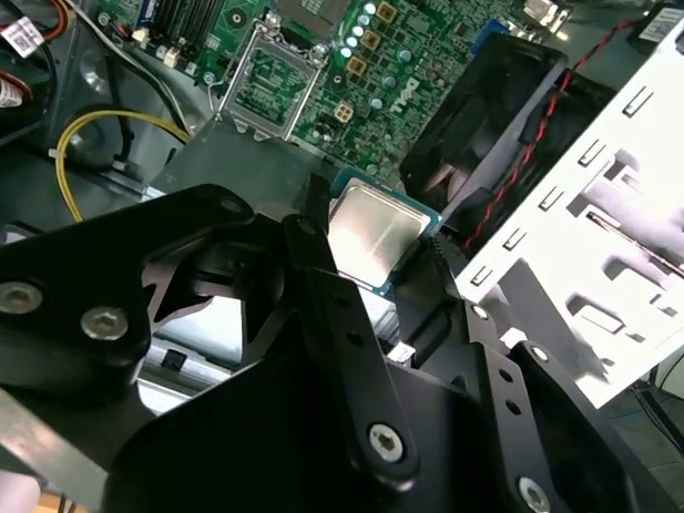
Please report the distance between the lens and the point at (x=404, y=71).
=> ~299 mm
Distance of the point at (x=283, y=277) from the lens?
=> ~102 mm
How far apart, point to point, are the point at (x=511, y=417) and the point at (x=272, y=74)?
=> ~277 mm
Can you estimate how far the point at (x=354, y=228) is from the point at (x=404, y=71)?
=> ~198 mm
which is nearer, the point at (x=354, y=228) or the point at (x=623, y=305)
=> The point at (x=354, y=228)
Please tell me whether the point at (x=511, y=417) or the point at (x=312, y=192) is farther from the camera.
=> The point at (x=312, y=192)
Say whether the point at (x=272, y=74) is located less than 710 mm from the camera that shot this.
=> Yes
